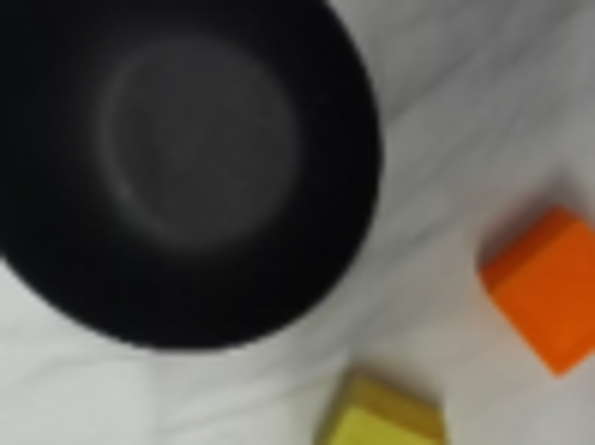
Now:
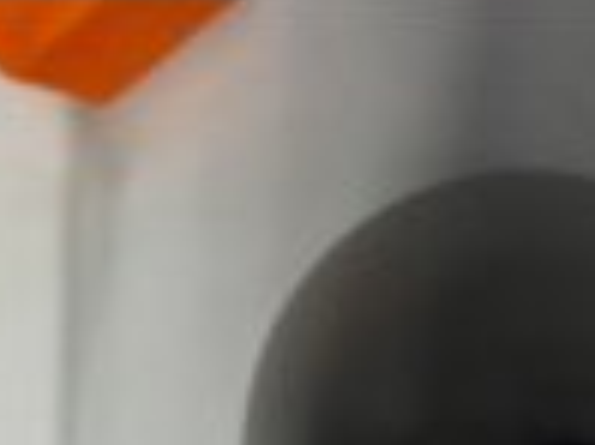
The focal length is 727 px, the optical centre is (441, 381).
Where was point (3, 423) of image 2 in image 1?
out of view
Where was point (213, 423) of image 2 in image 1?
out of view
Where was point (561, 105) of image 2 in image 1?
out of view
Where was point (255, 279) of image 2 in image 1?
out of view
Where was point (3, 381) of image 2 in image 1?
out of view
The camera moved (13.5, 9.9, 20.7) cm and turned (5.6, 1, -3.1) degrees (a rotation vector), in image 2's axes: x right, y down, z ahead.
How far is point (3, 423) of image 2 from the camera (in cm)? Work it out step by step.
Same point in image 1: out of view, so can't triangulate
Depth ≈ 21.3 cm
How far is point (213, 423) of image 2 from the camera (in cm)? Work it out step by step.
Same point in image 1: out of view, so can't triangulate
Depth ≈ 21.7 cm
